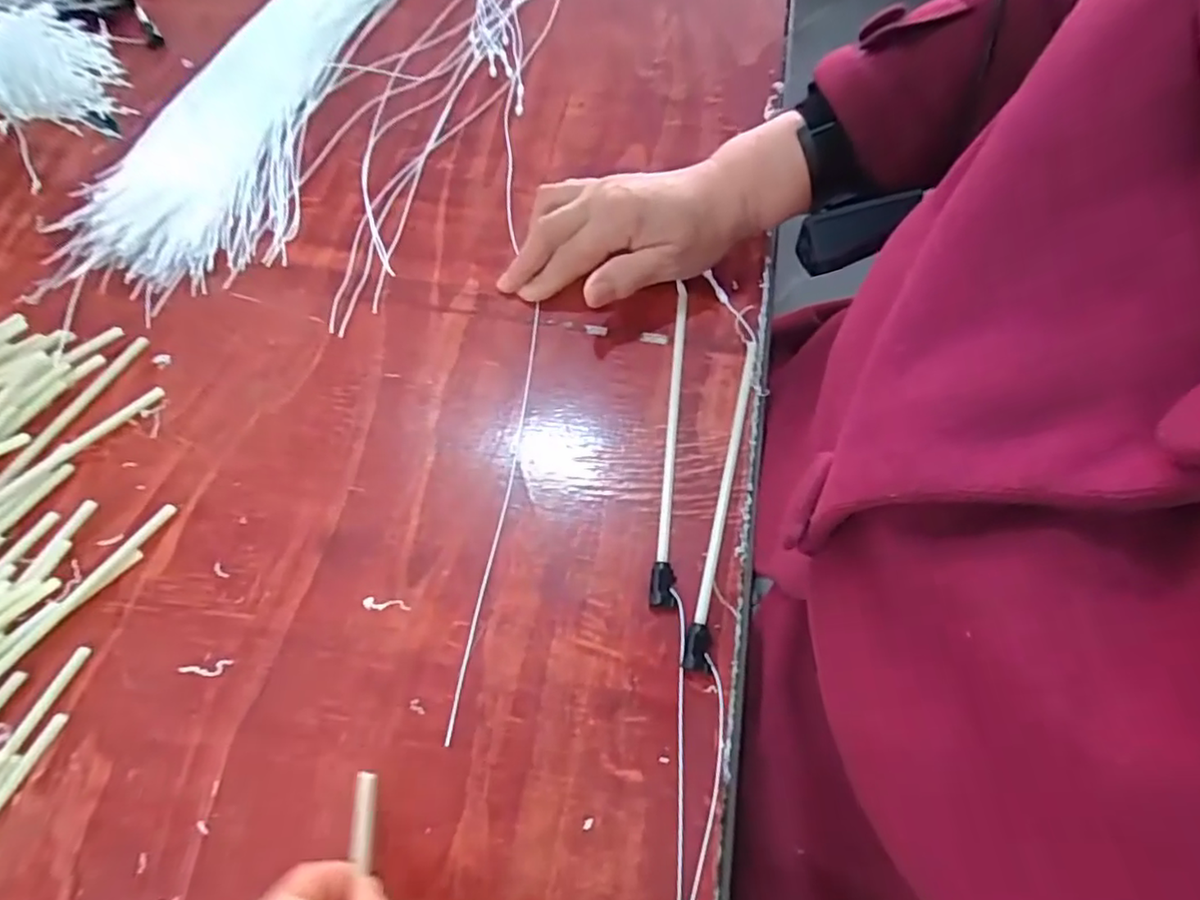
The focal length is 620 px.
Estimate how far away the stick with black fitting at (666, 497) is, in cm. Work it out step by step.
Opposite edges: (677, 281), (664, 608)
True size: about 19.4 cm
Apparent size = sqrt((677 - 664)^2 + (608 - 281)^2) = 327 px
Distance from the camera = focal length * true size / apparent size = 620 * 19.4 / 327 = 36.8 cm
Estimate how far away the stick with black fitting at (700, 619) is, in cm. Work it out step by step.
Opposite edges: (748, 344), (696, 672)
True size: about 18.9 cm
Apparent size = sqrt((748 - 696)^2 + (672 - 344)^2) = 332 px
Distance from the camera = focal length * true size / apparent size = 620 * 18.9 / 332 = 35.3 cm
